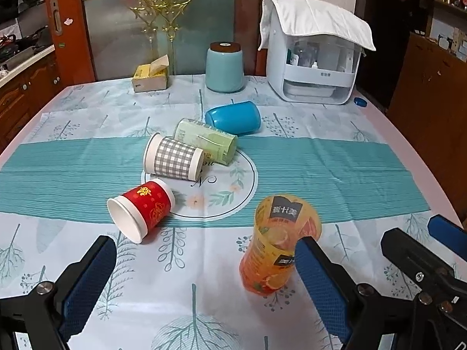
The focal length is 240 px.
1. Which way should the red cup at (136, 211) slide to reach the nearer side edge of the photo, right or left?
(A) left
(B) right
(A)
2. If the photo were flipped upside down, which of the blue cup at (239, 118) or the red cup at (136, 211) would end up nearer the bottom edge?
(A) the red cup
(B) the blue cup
(B)
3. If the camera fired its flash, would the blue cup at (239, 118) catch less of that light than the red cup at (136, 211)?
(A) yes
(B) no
(A)
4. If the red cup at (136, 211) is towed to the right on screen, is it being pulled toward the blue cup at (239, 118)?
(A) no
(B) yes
(B)
